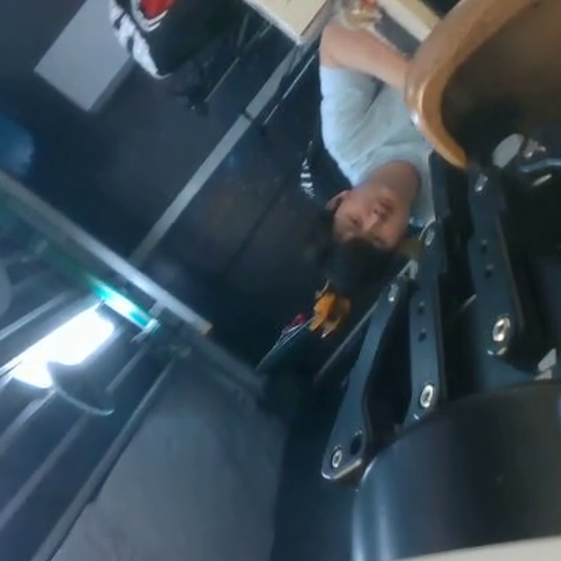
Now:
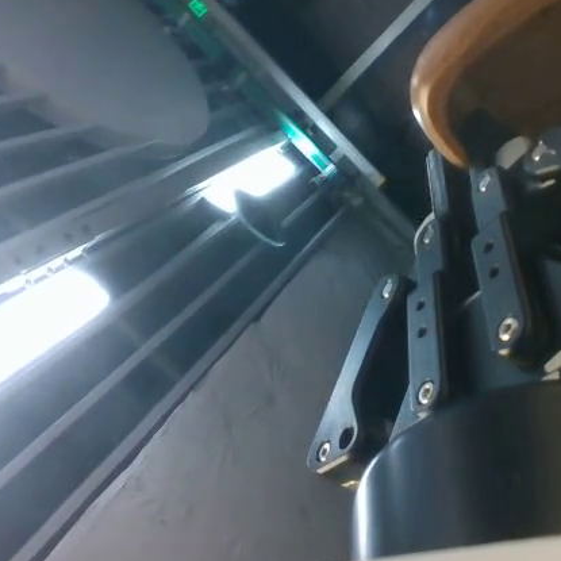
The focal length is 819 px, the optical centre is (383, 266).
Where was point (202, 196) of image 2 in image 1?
[12, 376]
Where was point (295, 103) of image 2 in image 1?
[104, 263]
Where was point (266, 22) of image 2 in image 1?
[63, 187]
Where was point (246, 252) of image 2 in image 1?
[70, 427]
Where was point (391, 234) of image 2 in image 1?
[225, 379]
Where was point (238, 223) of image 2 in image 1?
[57, 398]
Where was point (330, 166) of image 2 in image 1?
[151, 322]
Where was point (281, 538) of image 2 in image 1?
out of view
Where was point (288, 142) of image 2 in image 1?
[102, 304]
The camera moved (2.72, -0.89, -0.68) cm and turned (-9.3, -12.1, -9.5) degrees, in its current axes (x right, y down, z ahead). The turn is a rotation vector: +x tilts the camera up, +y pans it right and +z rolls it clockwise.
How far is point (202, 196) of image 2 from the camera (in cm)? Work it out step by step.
Same point in image 1: (12, 376)
Lens distortion: small
With the camera's turn undone = (12, 376) rotated by (9.3, 12.1, 9.5) degrees = (204, 195)
Parallax in x = 204 - 202 = 2 px, too small to triangulate
Depth by eye: about 375.3 cm
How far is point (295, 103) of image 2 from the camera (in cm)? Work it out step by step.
Same point in image 1: (104, 263)
Lens distortion: small
With the camera's turn undone = (104, 263) rotated by (9.3, 12.1, 9.5) degrees = (298, 101)
Parallax in x = 298 - 295 = 3 px, too small to triangulate
Depth by eye: about 472.4 cm
